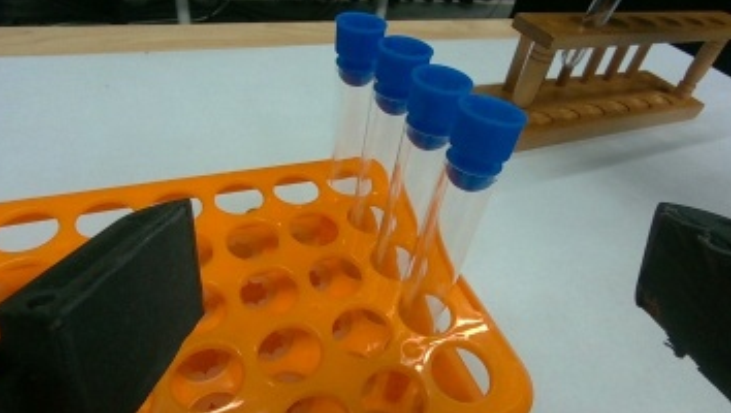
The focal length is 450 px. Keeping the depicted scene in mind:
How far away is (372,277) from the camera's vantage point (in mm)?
153

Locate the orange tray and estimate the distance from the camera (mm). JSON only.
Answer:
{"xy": [475, 409], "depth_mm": 124}

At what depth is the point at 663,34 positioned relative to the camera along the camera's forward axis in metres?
0.30

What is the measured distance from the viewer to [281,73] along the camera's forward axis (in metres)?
0.35

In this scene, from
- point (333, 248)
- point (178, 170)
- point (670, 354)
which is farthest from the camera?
point (178, 170)

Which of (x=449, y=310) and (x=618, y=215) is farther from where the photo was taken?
(x=618, y=215)

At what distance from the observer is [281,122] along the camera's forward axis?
0.30 m

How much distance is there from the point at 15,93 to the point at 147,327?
11.48 inches

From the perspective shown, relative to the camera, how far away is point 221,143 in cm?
27.3

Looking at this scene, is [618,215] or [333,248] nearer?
[333,248]

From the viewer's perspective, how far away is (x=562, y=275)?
0.23 metres

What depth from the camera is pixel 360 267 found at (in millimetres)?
156

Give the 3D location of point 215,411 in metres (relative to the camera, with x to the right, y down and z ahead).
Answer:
(-0.038, 0.052, 0.114)

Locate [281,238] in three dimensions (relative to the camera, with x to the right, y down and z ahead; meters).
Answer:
(-0.030, 0.011, 0.160)

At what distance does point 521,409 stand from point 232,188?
0.13 metres

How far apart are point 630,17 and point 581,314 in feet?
0.74

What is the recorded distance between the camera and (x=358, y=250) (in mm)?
161

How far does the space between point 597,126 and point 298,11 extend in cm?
197.3
